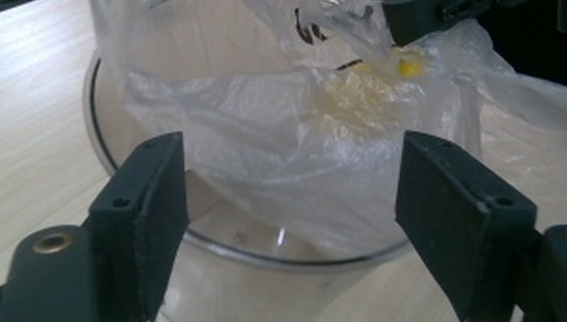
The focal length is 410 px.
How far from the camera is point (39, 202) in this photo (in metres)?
0.28

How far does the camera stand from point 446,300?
318 millimetres

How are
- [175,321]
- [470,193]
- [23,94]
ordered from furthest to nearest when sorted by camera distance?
[23,94], [175,321], [470,193]

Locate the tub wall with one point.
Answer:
[250, 277]

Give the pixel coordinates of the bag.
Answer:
(278, 126)

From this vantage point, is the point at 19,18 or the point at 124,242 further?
the point at 19,18

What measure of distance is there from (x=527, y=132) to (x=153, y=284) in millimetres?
470

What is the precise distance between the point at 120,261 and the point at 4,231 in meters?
0.26

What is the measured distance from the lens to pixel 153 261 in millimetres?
74

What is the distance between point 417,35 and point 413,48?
0.053ft

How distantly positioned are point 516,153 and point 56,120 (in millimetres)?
432

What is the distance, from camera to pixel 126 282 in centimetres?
6.8

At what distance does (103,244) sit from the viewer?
0.219 ft

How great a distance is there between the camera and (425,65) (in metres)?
0.20

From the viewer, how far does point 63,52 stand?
1.236ft

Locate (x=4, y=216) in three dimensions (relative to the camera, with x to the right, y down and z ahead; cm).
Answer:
(-19.4, 3.9, 27.4)

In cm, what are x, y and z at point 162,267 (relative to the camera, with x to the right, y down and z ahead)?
(-2.3, 2.0, 7.9)

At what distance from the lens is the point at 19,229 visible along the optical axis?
272 mm
